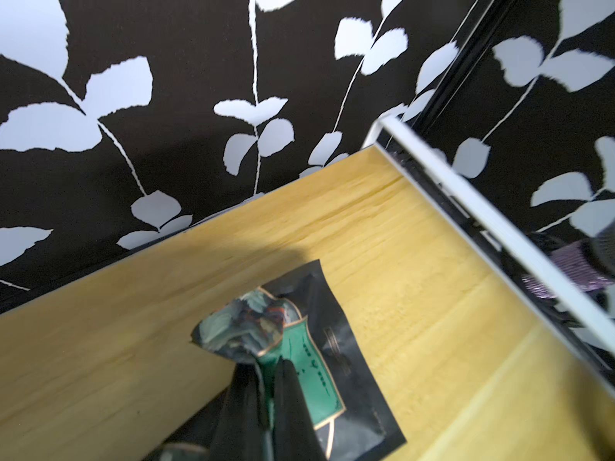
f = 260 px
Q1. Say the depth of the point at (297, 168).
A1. 57.5 cm

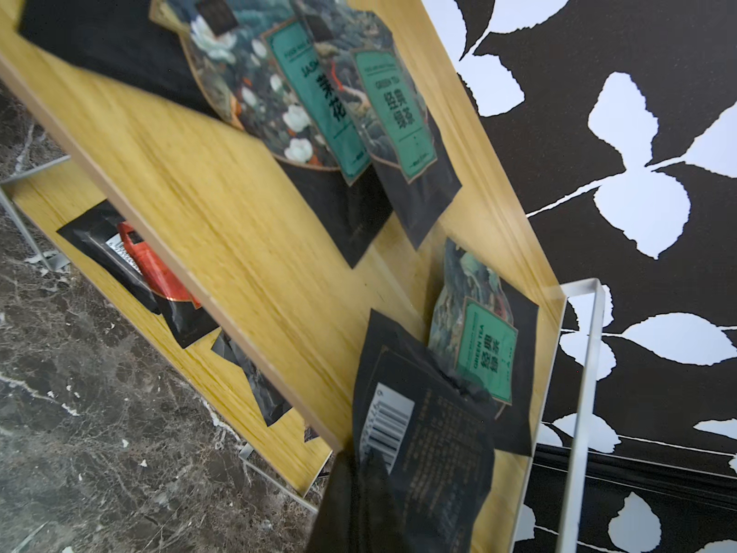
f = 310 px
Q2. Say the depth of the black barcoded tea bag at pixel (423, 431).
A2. 10.5 cm

